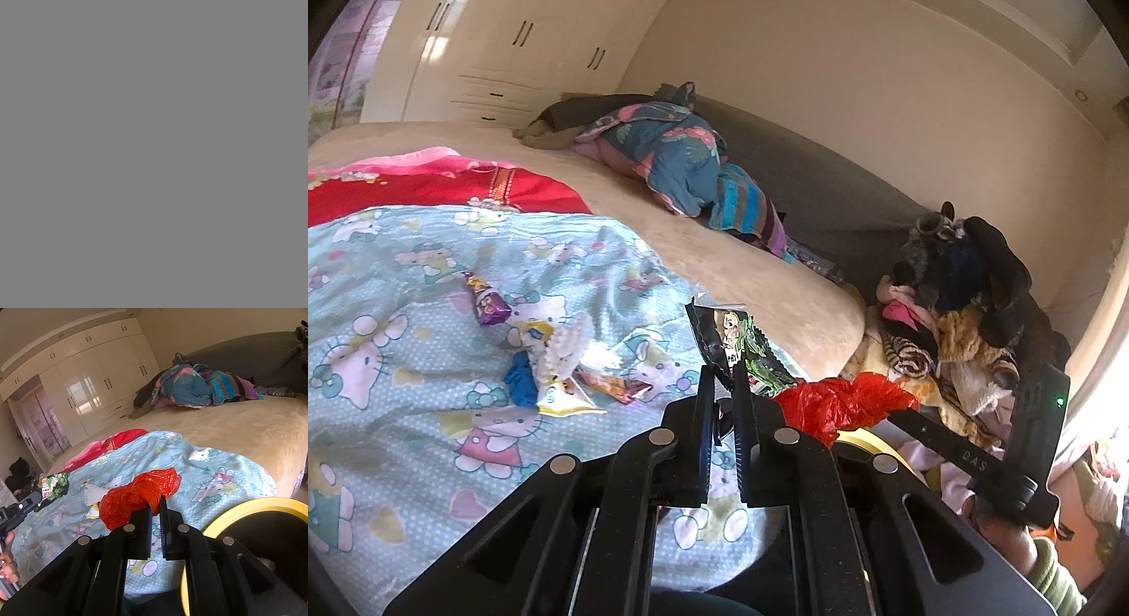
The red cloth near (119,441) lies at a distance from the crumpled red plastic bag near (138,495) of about 758 mm.
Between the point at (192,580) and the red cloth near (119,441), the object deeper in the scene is the red cloth near (119,441).
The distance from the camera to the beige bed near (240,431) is 521 mm.
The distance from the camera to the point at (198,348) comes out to 1622 mm.
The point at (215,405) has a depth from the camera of 967 mm.
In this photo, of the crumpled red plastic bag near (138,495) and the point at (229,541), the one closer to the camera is the point at (229,541).
